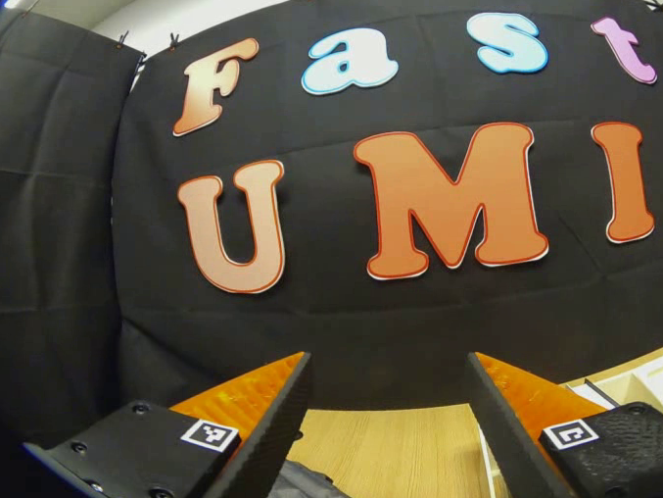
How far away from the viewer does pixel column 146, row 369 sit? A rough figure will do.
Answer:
around 86 centimetres
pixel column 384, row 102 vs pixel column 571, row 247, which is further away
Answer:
pixel column 384, row 102
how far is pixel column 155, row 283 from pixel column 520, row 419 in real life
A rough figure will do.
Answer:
around 98 centimetres
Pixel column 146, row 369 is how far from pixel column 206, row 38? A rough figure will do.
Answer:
around 126 centimetres
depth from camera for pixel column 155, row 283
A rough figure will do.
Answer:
around 85 centimetres
